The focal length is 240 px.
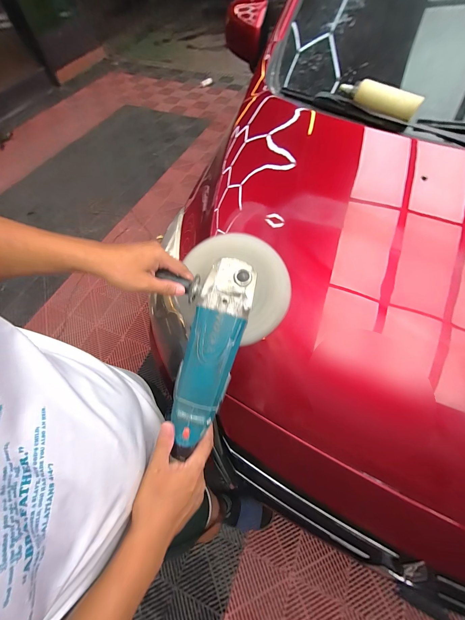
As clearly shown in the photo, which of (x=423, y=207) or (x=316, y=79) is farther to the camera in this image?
(x=423, y=207)

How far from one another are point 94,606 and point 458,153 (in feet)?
8.528

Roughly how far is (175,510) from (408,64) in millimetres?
2289

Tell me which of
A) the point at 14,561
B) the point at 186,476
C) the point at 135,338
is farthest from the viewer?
the point at 135,338

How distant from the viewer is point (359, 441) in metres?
0.697

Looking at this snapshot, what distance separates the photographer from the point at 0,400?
19.8 cm

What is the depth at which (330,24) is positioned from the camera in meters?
0.707

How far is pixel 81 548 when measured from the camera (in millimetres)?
225

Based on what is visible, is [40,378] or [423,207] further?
[423,207]

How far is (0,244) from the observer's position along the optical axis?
30.8cm

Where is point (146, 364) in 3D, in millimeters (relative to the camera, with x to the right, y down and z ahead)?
(-484, 307, 1356)

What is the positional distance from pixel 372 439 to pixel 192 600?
0.933 metres

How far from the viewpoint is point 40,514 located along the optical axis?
0.198 meters

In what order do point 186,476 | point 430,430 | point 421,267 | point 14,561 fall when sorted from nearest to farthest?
point 14,561
point 186,476
point 430,430
point 421,267

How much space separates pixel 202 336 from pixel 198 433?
0.141 metres

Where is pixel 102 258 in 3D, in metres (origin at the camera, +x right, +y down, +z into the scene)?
(-0.186, -0.074, 0.344)

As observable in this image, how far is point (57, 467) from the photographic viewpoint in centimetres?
22.2

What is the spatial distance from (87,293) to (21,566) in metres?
1.651

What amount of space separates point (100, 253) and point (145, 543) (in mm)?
376

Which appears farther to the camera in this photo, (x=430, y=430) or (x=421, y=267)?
(x=421, y=267)

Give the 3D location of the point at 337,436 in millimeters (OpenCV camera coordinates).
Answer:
(310, 374, 713)

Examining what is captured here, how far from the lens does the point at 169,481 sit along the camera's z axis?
0.323 m

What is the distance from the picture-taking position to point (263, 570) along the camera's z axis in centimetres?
94.5
